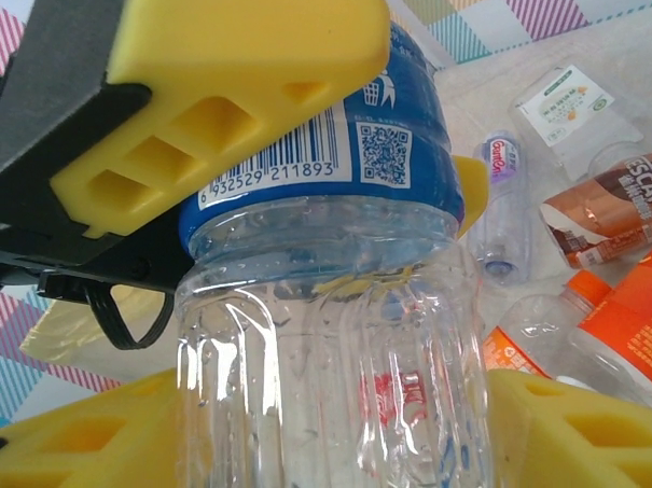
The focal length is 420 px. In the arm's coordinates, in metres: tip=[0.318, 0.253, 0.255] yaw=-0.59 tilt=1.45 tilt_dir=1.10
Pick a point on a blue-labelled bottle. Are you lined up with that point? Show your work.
Blue-labelled bottle: pixel (334, 326)
Spot straight below the gripper: (346, 390)
Gap right in the image ≈ 0.023 m (measured in the arm's xy plane; from this camera angle, the point appears left of the landing spot)
Gap up in the image ≈ -0.011 m (measured in the arm's xy plane; from this camera angle, the point appears above the landing spot)
Image right, in the arm's axes = (cos(yaw), sin(yaw)) = (cos(-0.59), sin(-0.59)) = (0.831, -0.556)
Image up, in the arm's axes = (-sin(yaw), cos(yaw)) = (0.556, 0.831)
Move = gap right × image right + gap up × image up = 0.023 × (0.831, -0.556) + (-0.011) × (0.556, 0.831) = (0.013, -0.022) m
Target = tip + move = (0.318, 0.253) + (0.013, -0.022) = (0.331, 0.231) m
Distance to move = √(0.013² + (-0.022)²) = 0.026 m
Lined up (within 0.02 m)? 0.026 ≥ 0.02, so no
